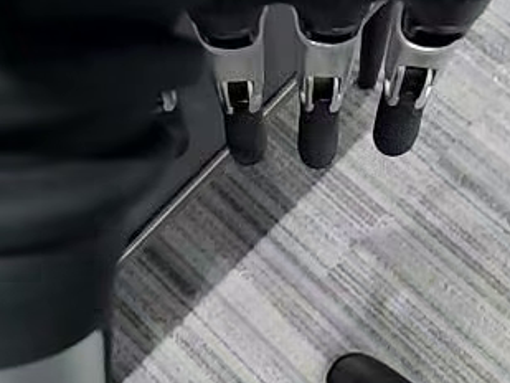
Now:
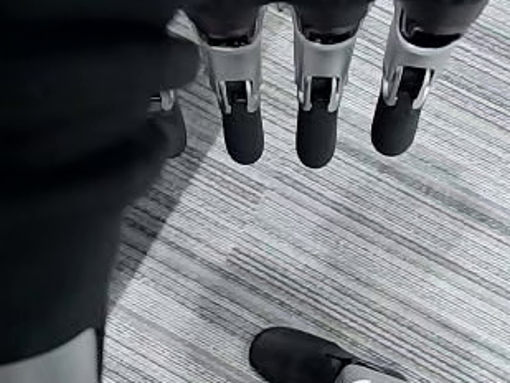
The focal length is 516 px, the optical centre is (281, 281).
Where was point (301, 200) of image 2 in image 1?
[417, 232]
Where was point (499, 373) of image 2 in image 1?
out of view
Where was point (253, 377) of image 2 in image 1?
out of view
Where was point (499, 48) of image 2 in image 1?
out of view
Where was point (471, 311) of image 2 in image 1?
out of view
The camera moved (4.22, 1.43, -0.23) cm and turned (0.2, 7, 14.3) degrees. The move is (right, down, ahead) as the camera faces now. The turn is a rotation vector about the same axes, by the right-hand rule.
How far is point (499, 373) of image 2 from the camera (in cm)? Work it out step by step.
Match in image 1: out of view, so can't triangulate
Estimated depth ~ 58.1 cm
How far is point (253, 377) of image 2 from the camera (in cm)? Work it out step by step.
Match in image 1: out of view, so can't triangulate
Estimated depth ~ 58.1 cm
